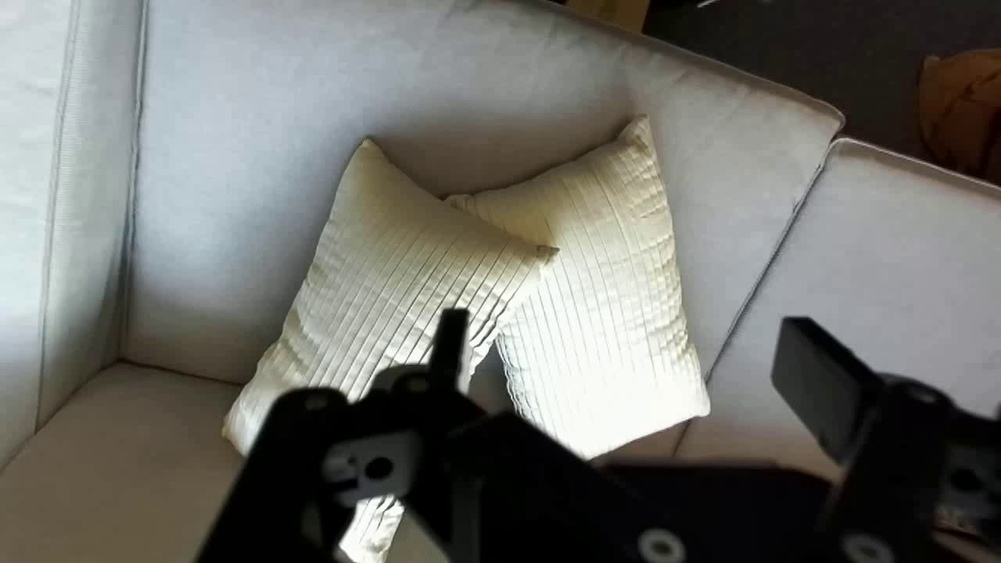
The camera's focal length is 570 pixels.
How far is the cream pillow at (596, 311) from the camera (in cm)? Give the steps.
True size ≈ 37.1 cm
Endpoints: (551, 169), (637, 438)
Size in pixels = √((637 − 551)² + (438 − 169)²) = 282 px
Depth = focal length × true size ÷ size in pixels = 570 × 37.1 ÷ 282 = 75.0 cm
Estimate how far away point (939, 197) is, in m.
0.813
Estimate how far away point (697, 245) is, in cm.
80.4
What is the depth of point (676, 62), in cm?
71.3
